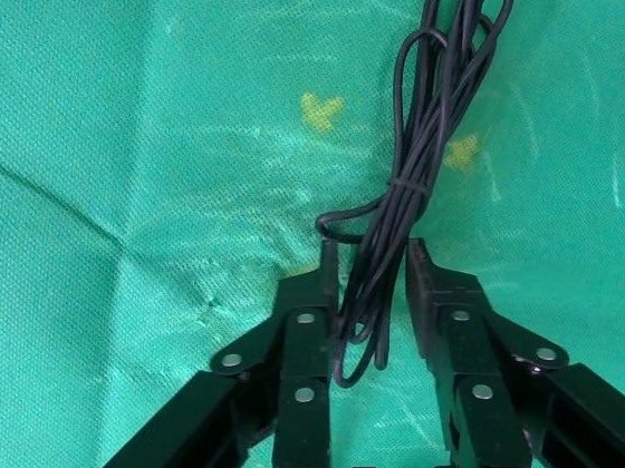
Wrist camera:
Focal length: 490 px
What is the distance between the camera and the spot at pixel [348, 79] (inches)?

6.6 in

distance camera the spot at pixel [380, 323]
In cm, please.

15.8 cm

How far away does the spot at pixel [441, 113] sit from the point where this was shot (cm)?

15.5 cm

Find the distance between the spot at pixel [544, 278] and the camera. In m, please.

0.198 m

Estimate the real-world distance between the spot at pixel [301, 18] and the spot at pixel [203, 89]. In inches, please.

1.6 in

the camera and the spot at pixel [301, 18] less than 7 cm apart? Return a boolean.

false

